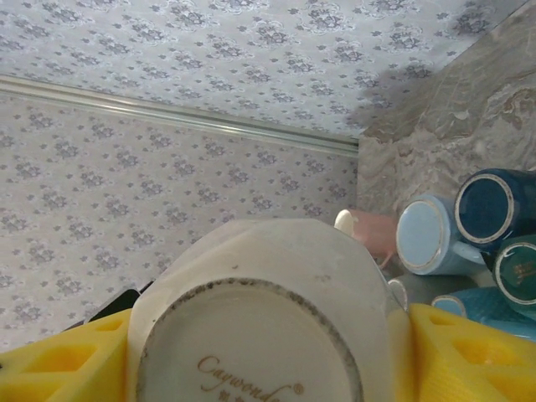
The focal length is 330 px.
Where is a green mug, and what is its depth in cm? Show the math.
Pixel: (514, 271)
Opposite edges: (514, 238), (514, 309)
Span in pixels = 309 - 238 = 71 px
Actual span ≈ 5.6 cm
Depth = focal length × actual span / span in pixels = 330 × 5.6 / 71 = 26.0 cm
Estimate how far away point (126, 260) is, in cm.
71.0
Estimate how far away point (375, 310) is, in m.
0.067
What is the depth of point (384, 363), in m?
0.063
